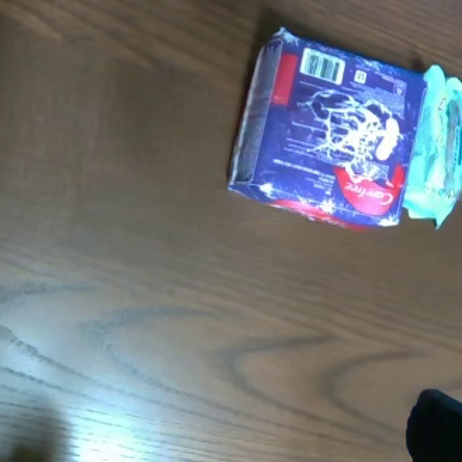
**Question:** Is the green packet found to the left or right of the barcode label in this wrist-cam image?
**Answer:** Right

**Question:** Assuming the green packet stays put, should the barcode label be carried down or up in the picture to reach it?
**Answer:** Down

